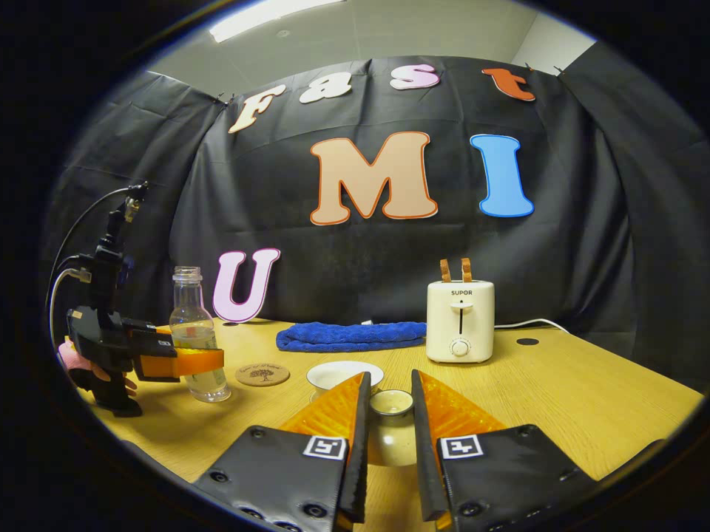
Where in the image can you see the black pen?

Not visible

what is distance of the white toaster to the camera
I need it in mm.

374

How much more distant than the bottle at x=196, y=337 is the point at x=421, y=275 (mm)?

458

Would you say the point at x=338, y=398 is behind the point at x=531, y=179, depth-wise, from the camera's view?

Nope

